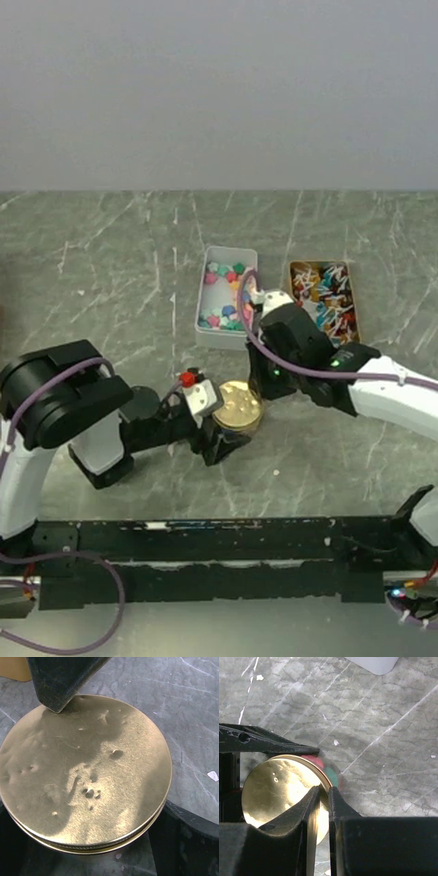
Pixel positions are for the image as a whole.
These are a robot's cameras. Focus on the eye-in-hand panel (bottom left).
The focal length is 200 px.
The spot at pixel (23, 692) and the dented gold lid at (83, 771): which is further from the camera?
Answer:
the spot at pixel (23, 692)
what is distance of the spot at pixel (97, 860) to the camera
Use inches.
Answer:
5.1 in
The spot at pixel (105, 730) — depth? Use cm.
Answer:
9.8 cm
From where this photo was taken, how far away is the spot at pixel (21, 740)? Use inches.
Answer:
3.6 in
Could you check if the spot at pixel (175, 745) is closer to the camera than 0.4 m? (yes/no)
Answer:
yes
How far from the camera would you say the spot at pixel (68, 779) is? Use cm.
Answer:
8.4 cm
